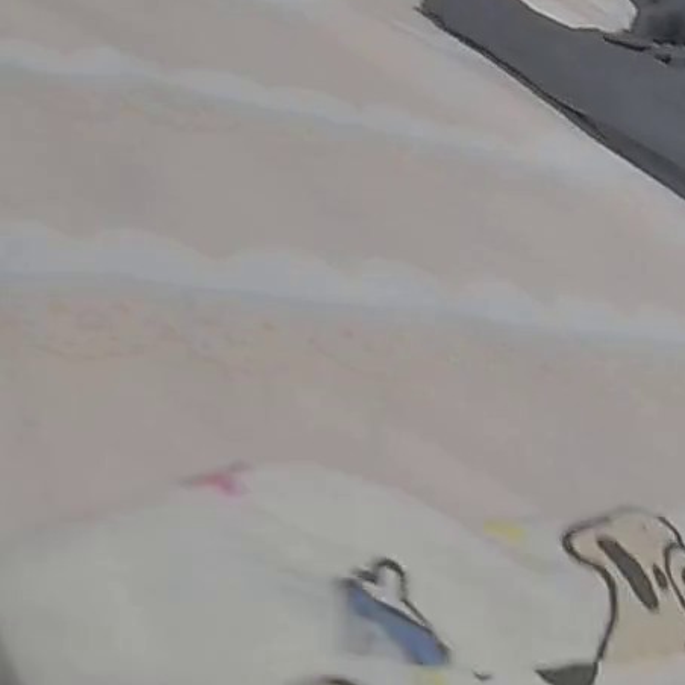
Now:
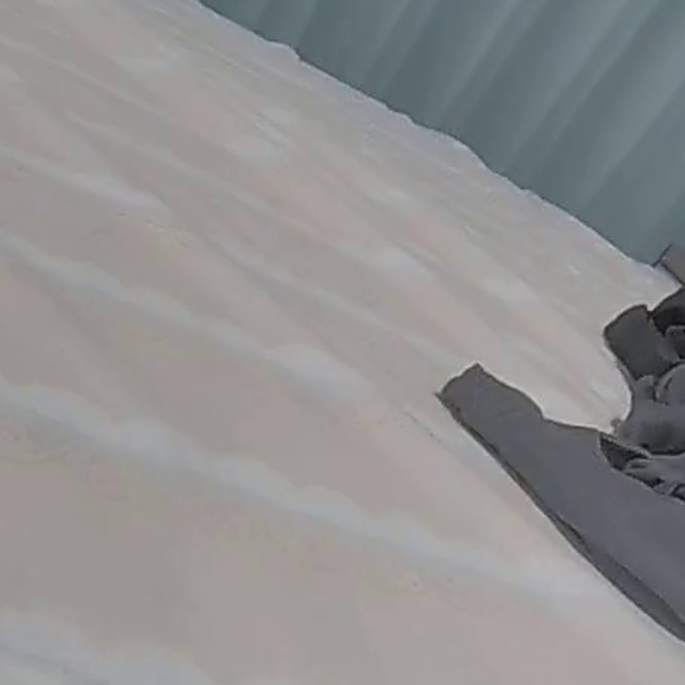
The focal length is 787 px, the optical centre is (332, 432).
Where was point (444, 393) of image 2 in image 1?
[425, 3]
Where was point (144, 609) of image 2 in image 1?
[120, 200]
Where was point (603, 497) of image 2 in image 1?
[611, 75]
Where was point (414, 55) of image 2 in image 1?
out of view
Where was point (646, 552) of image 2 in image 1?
[664, 127]
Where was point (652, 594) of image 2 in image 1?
[678, 171]
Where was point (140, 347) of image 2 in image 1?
out of view
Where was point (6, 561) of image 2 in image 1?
out of view
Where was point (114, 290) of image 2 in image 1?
out of view
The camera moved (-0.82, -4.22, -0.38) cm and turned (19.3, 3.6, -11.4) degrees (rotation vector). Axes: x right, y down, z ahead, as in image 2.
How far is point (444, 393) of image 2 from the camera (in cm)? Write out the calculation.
Same point in image 1: (425, 3)
Lens distortion: too large to triangulate
Depth by eye ≈ 34.5 cm
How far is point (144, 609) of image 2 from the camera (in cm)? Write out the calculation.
Same point in image 1: (120, 200)
Lens distortion: too large to triangulate
Depth by eye ≈ 16.9 cm
